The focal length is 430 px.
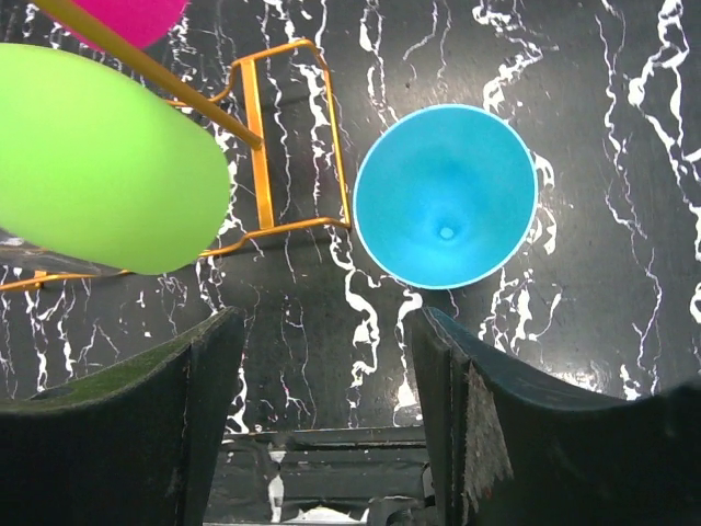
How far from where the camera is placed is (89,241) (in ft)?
0.55

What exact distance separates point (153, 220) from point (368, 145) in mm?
240

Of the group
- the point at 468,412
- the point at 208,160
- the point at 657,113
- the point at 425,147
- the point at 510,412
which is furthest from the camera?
the point at 657,113

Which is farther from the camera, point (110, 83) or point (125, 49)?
point (125, 49)

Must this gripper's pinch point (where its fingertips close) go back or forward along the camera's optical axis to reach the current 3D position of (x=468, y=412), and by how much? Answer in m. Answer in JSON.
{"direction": "back", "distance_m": 0.058}

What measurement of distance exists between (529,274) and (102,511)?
1.072 ft

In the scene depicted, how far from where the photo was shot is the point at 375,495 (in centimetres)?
35.6

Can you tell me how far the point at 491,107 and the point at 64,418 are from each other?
368mm

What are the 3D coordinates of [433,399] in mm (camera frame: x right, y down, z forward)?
(23, 38, 123)

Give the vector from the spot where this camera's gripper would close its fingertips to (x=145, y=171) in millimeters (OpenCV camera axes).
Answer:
(-68, -52, 9)

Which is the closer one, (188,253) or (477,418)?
(477,418)

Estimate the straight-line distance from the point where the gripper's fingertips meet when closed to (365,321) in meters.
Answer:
0.22

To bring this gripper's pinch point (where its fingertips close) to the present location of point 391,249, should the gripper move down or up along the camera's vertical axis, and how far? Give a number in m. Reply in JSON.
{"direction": "up", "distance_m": 0.026}

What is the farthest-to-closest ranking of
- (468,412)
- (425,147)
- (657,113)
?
1. (657,113)
2. (425,147)
3. (468,412)

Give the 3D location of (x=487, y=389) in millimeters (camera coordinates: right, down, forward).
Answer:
(25, 23, 80)

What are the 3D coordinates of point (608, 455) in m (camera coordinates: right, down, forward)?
(0.030, 0.022, 0.050)

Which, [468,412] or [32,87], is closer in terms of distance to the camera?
[468,412]

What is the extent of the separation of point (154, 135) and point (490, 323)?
10.85 inches

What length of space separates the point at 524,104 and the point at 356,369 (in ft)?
0.84

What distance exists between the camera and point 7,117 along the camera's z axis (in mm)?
128

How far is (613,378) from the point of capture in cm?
32.0

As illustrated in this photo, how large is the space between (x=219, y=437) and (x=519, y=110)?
334 mm

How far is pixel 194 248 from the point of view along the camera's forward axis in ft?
0.66

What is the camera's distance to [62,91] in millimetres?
136

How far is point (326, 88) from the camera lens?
386 mm

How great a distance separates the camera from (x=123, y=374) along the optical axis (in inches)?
3.34

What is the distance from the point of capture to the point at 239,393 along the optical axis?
1.271 ft
